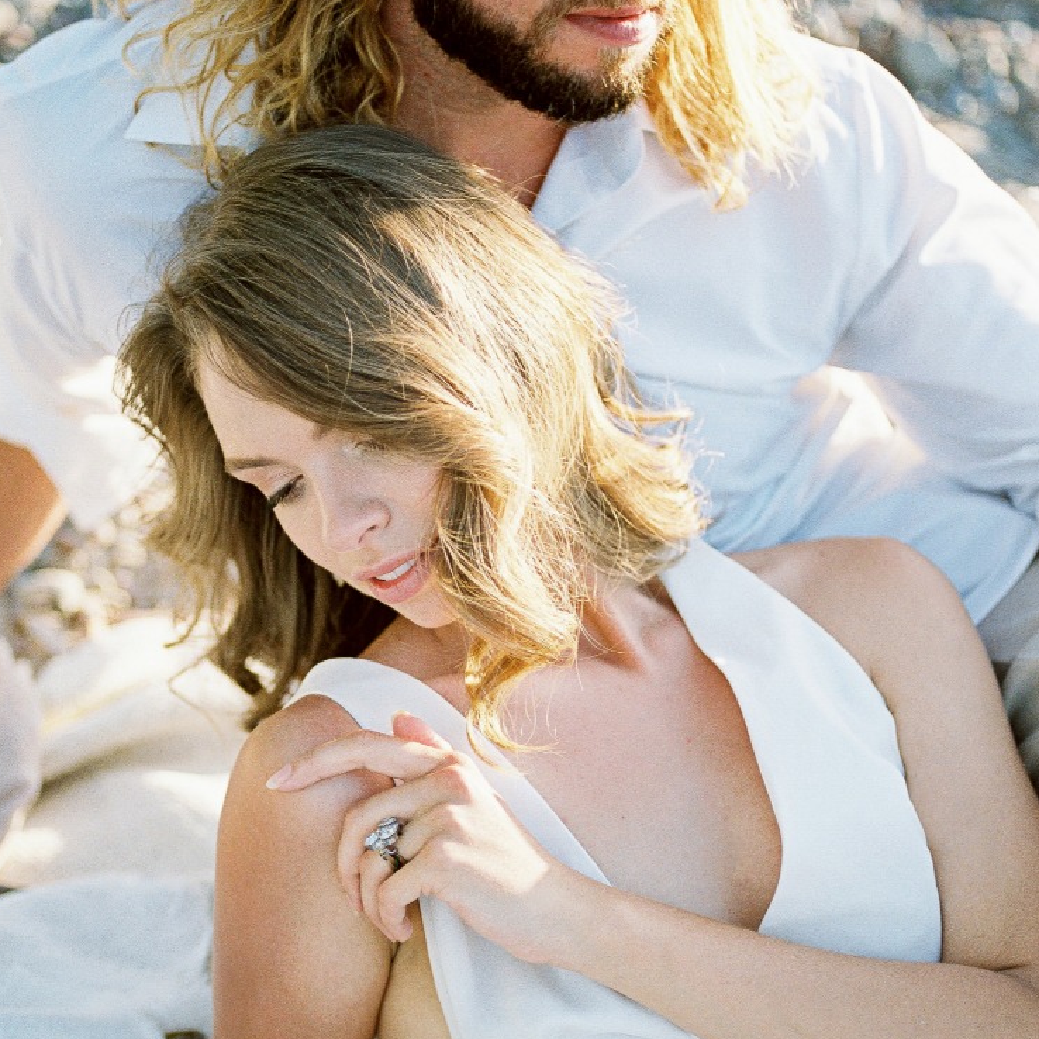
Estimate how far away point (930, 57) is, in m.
5.21
